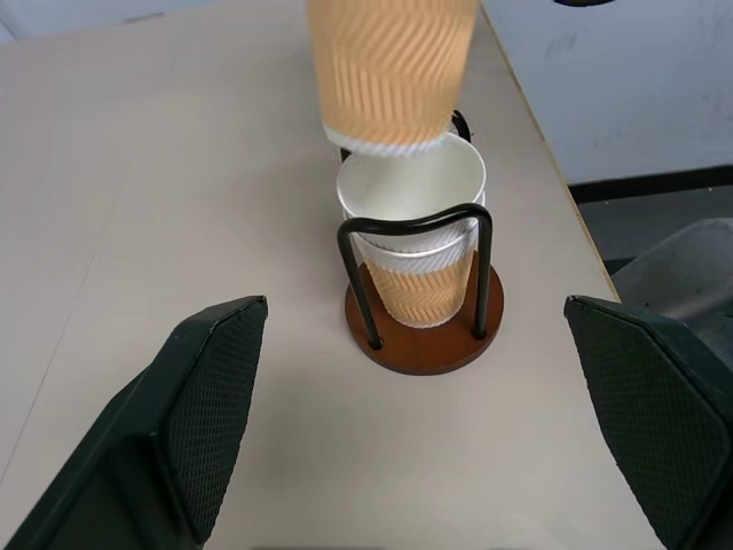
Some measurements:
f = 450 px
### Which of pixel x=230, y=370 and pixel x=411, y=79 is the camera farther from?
Pixel x=411, y=79.

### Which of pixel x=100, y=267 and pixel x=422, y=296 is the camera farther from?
Pixel x=100, y=267.

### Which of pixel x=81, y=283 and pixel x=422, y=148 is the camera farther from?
Pixel x=81, y=283.

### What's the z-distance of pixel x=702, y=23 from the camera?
81.1cm.

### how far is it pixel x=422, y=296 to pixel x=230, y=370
17.0cm.

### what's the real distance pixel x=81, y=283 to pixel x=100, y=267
1.8cm.

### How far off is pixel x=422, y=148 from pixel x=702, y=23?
96.0cm.

